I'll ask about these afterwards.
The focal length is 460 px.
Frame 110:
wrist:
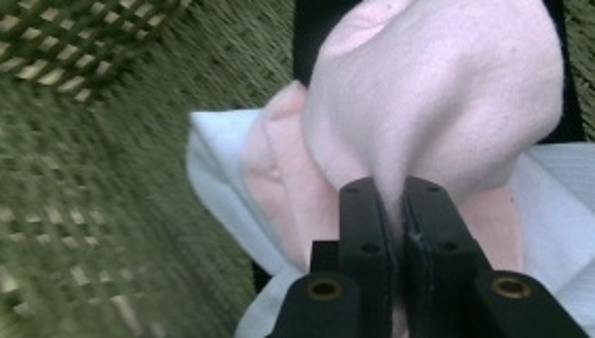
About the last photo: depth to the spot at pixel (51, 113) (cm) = 22
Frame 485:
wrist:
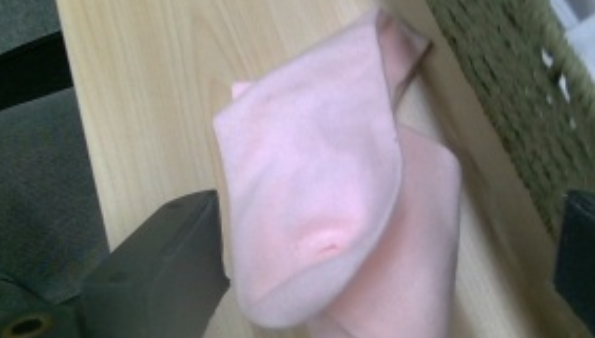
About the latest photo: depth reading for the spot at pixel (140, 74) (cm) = 24
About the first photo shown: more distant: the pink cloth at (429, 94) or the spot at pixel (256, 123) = spot at pixel (256, 123)
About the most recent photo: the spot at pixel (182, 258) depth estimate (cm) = 8
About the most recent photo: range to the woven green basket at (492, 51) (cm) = 16
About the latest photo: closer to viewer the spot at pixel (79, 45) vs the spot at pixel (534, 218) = spot at pixel (534, 218)
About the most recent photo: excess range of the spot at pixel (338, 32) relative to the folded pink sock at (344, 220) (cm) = 4
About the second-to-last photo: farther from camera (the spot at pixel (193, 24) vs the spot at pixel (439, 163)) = spot at pixel (193, 24)
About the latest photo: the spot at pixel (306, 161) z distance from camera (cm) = 18
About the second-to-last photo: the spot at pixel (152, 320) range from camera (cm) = 17
